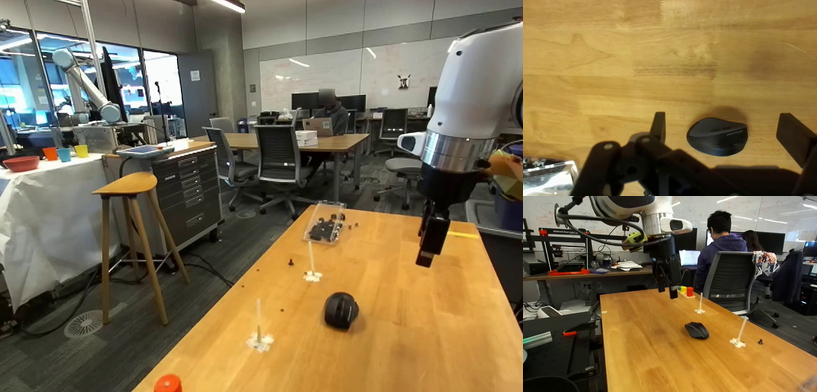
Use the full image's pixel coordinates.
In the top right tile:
Operator: Give your best guess for how wide the mouse at <716, 139> is. Measure in millimeters. Number only.
Robot: 64
Operator: At what distance from the camera does the mouse at <716, 139> appear? Measure in millimeters. Number only.
Robot: 341
Operator: What does the mouse at <716, 139> measure lengthwise? Measure in millimeters. Number only.
Robot: 101
